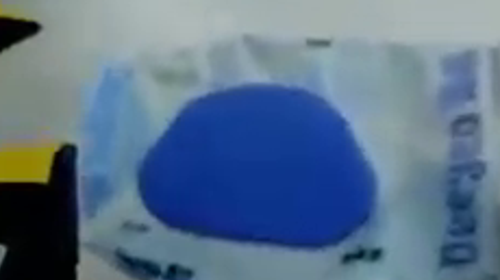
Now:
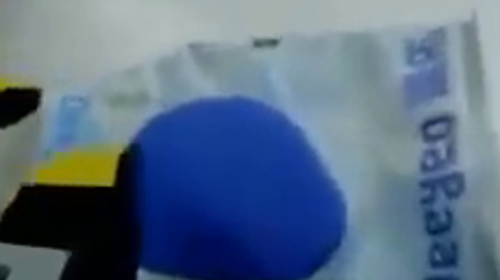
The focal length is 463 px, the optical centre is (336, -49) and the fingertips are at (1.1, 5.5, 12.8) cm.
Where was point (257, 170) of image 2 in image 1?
[298, 151]
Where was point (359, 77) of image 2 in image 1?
[401, 81]
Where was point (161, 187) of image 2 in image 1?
[198, 159]
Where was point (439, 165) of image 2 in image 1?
[466, 154]
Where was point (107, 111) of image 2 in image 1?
[153, 86]
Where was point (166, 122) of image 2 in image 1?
[211, 101]
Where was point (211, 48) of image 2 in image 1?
[265, 42]
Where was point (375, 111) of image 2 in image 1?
[413, 110]
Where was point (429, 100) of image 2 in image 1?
[460, 104]
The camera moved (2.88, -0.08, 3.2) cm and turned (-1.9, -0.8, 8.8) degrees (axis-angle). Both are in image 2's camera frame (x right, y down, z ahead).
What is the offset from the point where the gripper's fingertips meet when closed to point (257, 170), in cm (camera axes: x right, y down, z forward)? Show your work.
Match in image 1: (298, 151)
Lens distortion: too large to triangulate
Depth by eye ≈ 14.6 cm
Right of the camera ≈ -2.8 cm
Down from the camera ≈ 7.6 cm
From the fingertips = (right, down, depth) - fingertips = (-2.8, 7.6, 14.6) - (1.1, 5.5, 12.8) = (-3.9, 2.1, 1.8) cm
Between the fingers? no
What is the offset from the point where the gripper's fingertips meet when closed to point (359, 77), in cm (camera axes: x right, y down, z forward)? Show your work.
Match in image 1: (401, 81)
Lens distortion: small
With the camera's turn undone = (401, 81) rotated by (1.9, 0.8, -8.8) degrees = (425, 53)
Shift in x = 425 - 359 = 66 px
Pixels from centre = 425 - 336 = 89 px
Depth = (focal length · move right - pixels from centre · move ahead) / shift = (463 · 2.88 - 89 · 3.2) / 66 = (1333.44 - 284.8) / 66 = 1048.64 / 66 = 15.9 cm
Right of the camera = (x - centre x) · depth / focal length = (359 - 336) · 15.9 / 463 = 0.8 cm
Down from the camera = (y - centre y) · depth / focal length = (77 - (-49)) · 15.9 / 463 = 4.3 cm
From the fingertips = (right, down, depth) - fingertips = (0.8, 4.3, 15.9) - (1.1, 5.5, 12.8) = (-0.3, -1.2, 3.1) cm
Between the fingers? no
